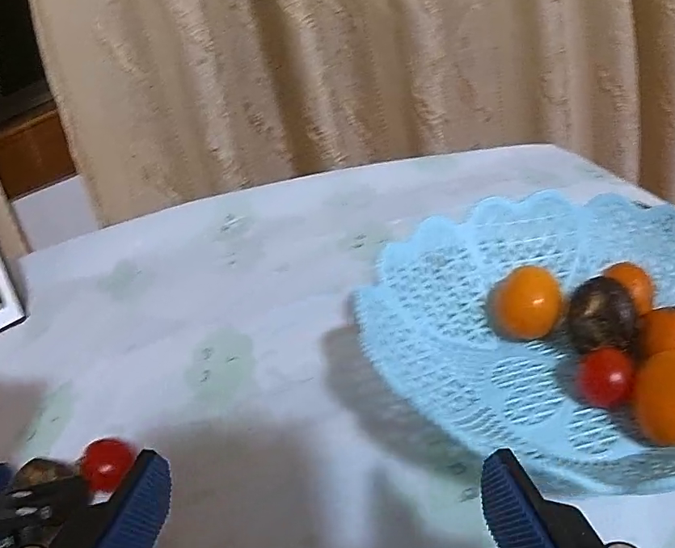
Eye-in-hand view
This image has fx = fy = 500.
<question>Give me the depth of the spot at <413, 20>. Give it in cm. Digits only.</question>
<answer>60.5</answer>
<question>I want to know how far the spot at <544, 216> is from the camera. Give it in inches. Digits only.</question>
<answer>11.3</answer>
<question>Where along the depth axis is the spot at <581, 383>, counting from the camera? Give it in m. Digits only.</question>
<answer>0.203</answer>
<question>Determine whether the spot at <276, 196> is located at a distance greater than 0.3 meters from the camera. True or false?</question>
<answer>True.</answer>
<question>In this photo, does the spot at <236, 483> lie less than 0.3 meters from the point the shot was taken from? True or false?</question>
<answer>True.</answer>
